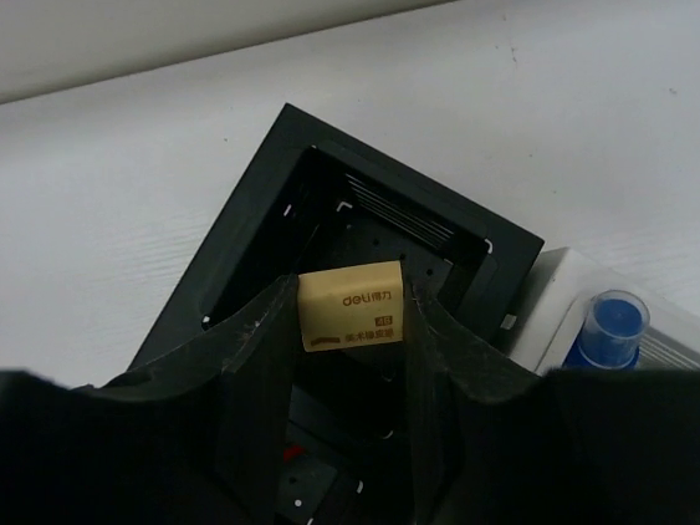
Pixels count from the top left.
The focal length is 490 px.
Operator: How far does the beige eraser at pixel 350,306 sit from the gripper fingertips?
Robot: ~0.9 centimetres.
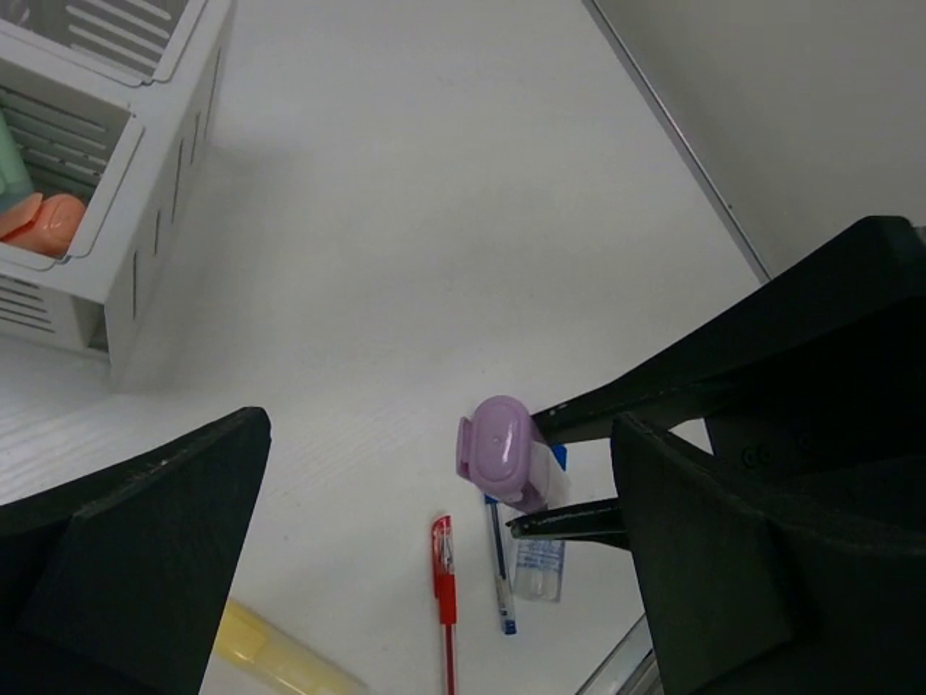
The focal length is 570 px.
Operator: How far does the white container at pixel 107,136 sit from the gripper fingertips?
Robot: ~21.1 centimetres.
